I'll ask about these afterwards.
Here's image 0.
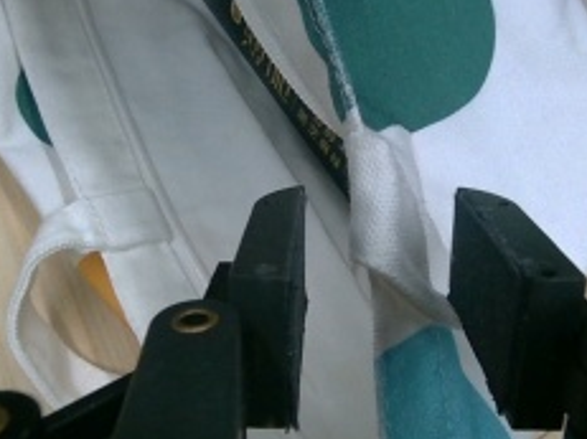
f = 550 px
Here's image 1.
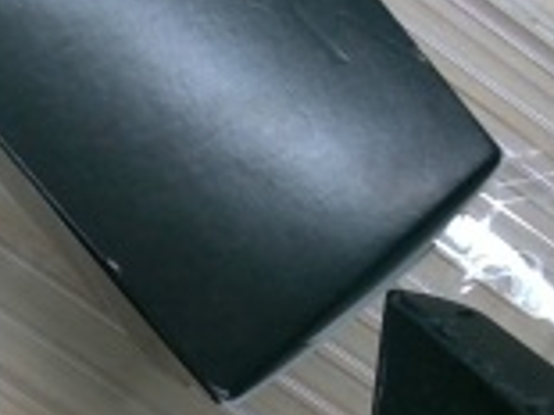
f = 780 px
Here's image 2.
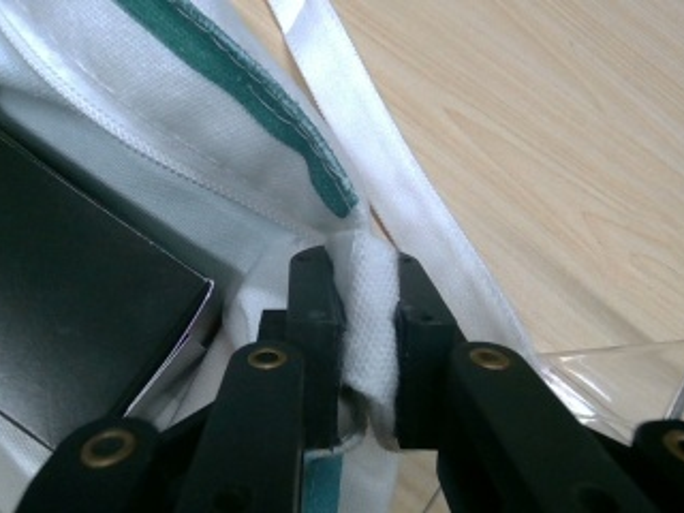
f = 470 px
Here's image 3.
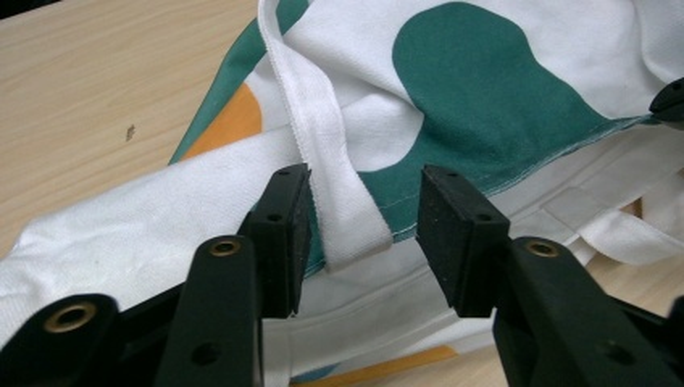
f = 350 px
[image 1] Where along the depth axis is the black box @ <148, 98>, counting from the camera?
98 millimeters
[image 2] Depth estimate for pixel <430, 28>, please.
217 millimeters
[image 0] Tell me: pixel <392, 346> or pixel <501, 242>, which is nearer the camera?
Pixel <501, 242>
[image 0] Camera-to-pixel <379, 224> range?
98 millimeters
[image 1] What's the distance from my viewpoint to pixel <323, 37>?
105 millimeters
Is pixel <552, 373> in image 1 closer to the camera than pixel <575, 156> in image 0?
Yes
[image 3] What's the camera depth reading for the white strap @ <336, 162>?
145 millimeters
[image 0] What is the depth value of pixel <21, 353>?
199 millimeters
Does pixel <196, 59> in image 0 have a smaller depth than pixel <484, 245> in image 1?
No
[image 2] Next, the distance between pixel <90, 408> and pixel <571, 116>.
223 millimeters
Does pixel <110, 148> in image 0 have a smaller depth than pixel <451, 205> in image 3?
No
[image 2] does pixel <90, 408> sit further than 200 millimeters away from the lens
No
